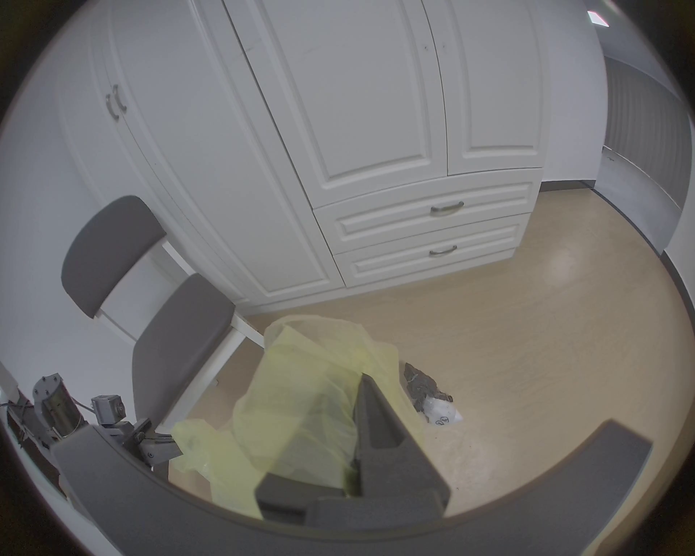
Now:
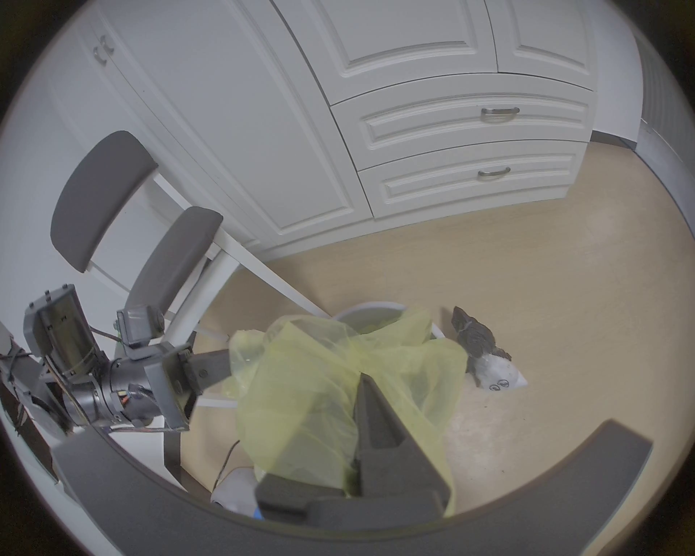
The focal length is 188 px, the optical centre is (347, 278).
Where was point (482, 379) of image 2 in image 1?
[429, 417]
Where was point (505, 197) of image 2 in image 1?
[455, 265]
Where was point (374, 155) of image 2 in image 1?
[346, 244]
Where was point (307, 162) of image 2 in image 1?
[293, 247]
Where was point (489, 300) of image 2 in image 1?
[437, 354]
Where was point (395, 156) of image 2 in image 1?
[362, 245]
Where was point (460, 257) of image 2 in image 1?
[415, 319]
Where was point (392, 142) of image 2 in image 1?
[360, 235]
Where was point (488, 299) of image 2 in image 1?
[436, 353]
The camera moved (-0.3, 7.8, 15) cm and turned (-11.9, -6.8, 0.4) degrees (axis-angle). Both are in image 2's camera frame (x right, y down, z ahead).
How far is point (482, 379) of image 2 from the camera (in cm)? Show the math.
In image 1: (429, 417)
Lens distortion: too large to triangulate
Depth by eye ≈ 32.2 cm
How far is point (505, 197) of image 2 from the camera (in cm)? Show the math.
In image 1: (455, 265)
Lens distortion: too large to triangulate
Depth by eye ≈ 50.1 cm
